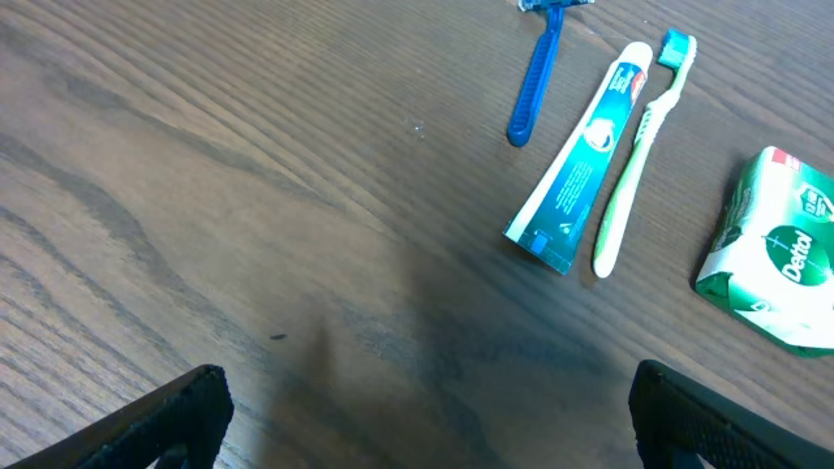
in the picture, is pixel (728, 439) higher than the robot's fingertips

no

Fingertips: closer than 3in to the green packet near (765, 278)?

no

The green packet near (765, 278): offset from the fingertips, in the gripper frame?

144mm right, then 20mm down, then 78mm forward

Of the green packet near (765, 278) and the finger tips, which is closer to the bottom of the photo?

the finger tips

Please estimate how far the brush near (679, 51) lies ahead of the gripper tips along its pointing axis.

about 206mm

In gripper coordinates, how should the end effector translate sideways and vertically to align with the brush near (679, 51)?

157mm right, then 61mm up

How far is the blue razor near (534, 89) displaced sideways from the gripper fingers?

62mm right

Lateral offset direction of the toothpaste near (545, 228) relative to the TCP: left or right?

right

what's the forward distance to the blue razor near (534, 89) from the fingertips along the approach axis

about 170mm

